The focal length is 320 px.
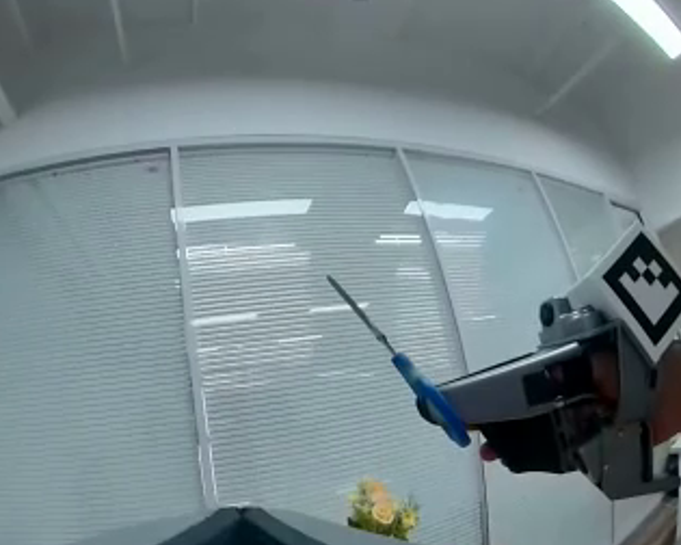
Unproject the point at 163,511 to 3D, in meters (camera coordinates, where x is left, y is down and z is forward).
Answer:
(0.520, 0.740, 0.730)

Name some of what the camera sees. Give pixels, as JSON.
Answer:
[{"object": "scissors", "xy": [405, 362]}]

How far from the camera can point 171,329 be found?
981 millimetres

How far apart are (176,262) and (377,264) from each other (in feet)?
2.562

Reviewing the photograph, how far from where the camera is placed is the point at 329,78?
1.762m

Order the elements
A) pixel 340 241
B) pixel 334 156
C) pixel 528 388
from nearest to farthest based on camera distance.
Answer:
pixel 528 388 < pixel 340 241 < pixel 334 156

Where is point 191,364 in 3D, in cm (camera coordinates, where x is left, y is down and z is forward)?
(47.8, 29.1, 95.3)

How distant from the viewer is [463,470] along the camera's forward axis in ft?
3.868

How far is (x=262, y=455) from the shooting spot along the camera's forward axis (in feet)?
3.026

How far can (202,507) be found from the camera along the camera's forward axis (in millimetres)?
786

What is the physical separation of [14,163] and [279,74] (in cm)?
134.9

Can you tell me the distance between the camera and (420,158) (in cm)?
173.1

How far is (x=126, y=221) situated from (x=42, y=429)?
823 mm

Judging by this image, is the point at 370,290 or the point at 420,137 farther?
the point at 420,137

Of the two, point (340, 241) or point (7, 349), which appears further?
point (340, 241)

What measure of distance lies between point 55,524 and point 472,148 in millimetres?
2600

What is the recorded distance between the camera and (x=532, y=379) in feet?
0.599

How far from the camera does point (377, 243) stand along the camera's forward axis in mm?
1418
